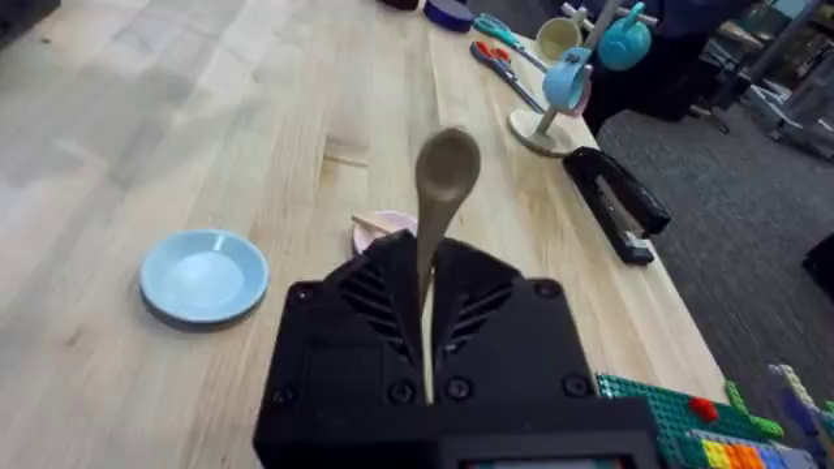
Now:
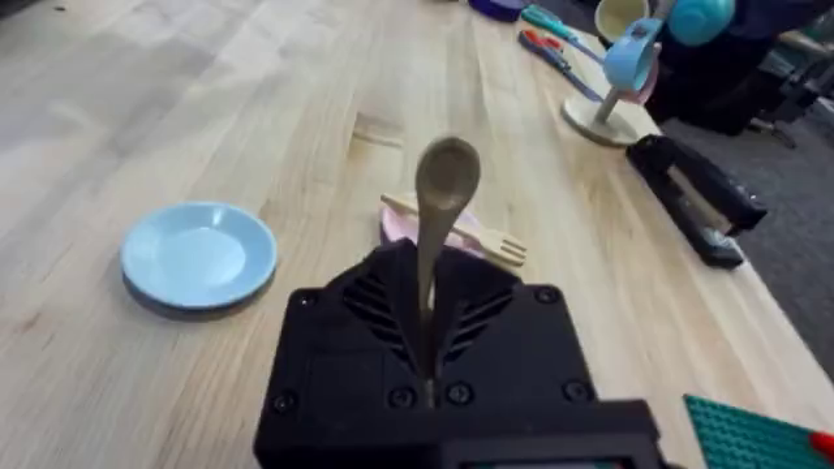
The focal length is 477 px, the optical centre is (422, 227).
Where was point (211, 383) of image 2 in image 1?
[224, 382]
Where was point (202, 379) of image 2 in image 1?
[216, 379]
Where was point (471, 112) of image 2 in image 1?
[427, 129]
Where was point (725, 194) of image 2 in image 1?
[639, 203]
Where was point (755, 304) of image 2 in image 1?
[661, 295]
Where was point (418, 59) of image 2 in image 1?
[379, 76]
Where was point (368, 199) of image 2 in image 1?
[340, 218]
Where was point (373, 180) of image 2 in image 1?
[343, 199]
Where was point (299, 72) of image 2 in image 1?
[271, 95]
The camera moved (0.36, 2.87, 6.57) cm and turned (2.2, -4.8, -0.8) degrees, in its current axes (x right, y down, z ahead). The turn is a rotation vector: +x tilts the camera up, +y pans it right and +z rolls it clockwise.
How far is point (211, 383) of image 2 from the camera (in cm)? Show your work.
In image 1: (224, 382)
Lens distortion: small
Corrected for the turn = (224, 382) rotated by (-2.2, 4.8, 0.8) degrees = (265, 395)
Disparity in x = 265 − 211 = 54 px
Pixels from centre = 265 − 422 = -157 px
Depth = (focal length × move right − pixels from centre × move ahead) / disparity = (477 × 0.36 − (-157) × 6.57) / 54 = (171.72 − (-1031.49)) / 54 = 1203.21 / 54 = 22.3 cm
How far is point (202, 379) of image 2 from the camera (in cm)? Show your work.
In image 1: (216, 379)
Lens distortion: small
Corrected for the turn = (216, 379) rotated by (-2.2, 4.8, 0.8) degrees = (257, 392)
Disparity in x = 257 − 202 = 55 px
Pixels from centre = 257 − 422 = -165 px
Depth = (focal length × move right − pixels from centre × move ahead) / disparity = (477 × 0.36 − (-165) × 6.57) / 55 = (171.72 − (-1084.05)) / 55 = 1255.77 / 55 = 22.8 cm
